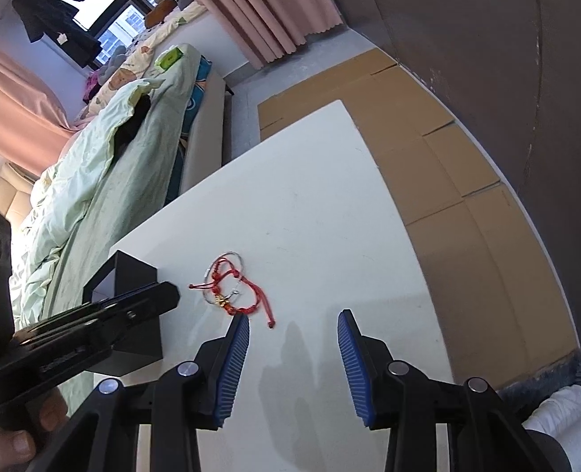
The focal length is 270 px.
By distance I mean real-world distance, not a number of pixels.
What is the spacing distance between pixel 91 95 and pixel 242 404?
2.644m

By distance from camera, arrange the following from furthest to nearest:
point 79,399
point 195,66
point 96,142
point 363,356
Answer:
1. point 195,66
2. point 96,142
3. point 79,399
4. point 363,356

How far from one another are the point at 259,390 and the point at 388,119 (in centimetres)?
89.2

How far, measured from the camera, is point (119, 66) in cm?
146.6

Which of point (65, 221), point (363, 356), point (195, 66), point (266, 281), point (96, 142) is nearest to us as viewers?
point (363, 356)

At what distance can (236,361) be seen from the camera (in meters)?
0.092

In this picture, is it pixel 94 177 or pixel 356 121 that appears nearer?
pixel 94 177

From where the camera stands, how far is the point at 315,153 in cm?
24.7

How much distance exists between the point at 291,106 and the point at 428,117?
62.6 cm

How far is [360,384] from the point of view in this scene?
0.074 metres

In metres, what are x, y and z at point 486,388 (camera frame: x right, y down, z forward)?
(0.061, 0.046, 0.058)

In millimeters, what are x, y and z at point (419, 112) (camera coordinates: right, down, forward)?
(423, -412, 766)

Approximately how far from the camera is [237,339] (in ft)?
0.325

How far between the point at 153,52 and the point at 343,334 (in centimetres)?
187.0

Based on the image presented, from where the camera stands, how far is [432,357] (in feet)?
0.412

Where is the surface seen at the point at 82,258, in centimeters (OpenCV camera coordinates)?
(-49.8, 4.6, 51.4)

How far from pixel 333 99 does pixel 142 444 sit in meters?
1.182

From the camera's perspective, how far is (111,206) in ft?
1.774

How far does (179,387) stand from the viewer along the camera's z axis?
0.066 meters

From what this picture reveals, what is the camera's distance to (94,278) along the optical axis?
0.284 m

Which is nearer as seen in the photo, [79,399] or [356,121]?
[79,399]

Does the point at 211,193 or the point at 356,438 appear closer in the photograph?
the point at 356,438

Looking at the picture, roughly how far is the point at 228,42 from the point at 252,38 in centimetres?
19.4
